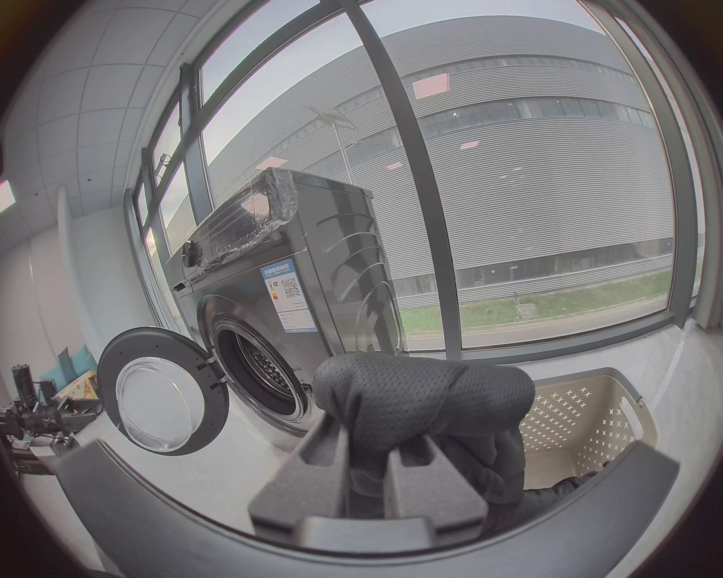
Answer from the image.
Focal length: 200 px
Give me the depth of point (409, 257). 82.6 cm
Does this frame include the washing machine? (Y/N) Y
